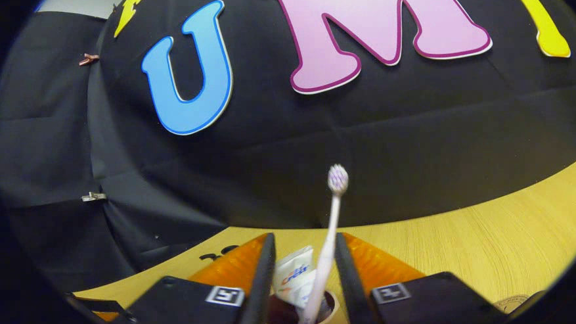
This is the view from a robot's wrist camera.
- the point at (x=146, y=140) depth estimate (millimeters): 548
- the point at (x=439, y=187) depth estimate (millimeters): 306
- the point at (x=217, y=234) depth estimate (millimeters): 560
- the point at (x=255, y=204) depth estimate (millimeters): 487
